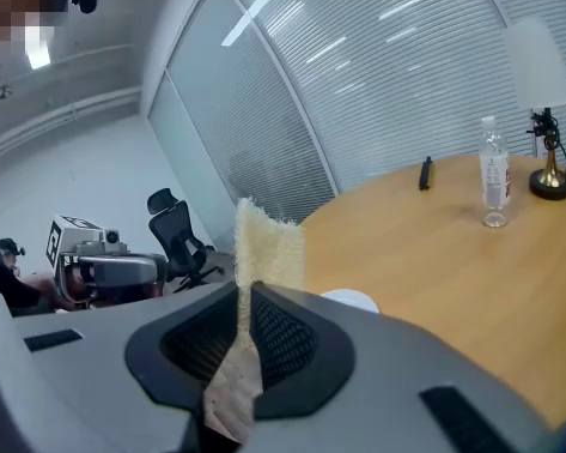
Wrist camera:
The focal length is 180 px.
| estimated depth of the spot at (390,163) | 83.4 cm |
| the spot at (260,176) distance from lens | 140.5 cm |
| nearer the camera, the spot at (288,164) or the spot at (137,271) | the spot at (137,271) |
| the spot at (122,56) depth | 105.9 cm |
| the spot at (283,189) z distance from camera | 136.0 cm |
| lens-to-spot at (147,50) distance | 104.7 cm |
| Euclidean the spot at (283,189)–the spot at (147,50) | 216.4 cm |
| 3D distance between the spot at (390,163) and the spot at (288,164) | 63.0 cm |
